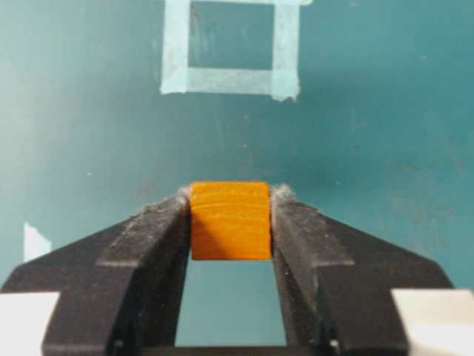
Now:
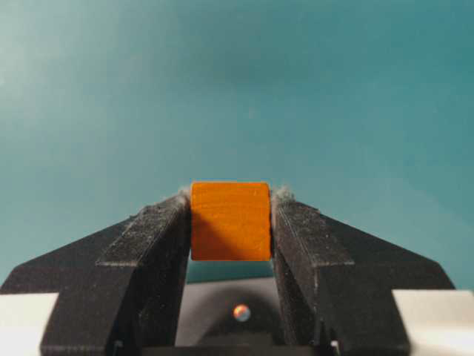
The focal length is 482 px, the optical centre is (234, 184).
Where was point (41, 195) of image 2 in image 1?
out of view
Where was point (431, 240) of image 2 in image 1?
out of view
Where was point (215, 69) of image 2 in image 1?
out of view
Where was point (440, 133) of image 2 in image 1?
out of view
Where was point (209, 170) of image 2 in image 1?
out of view
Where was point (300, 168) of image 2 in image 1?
out of view
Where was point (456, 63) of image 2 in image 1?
out of view
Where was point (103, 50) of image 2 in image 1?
out of view
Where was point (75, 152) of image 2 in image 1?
out of view
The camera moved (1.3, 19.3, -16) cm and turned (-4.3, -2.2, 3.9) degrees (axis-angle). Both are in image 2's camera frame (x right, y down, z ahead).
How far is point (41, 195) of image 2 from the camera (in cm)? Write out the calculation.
Match in image 1: out of view, so can't triangulate
Depth by eye: about 37.1 cm
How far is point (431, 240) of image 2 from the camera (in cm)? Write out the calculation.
Match in image 1: out of view, so can't triangulate
Depth by eye: about 37.0 cm
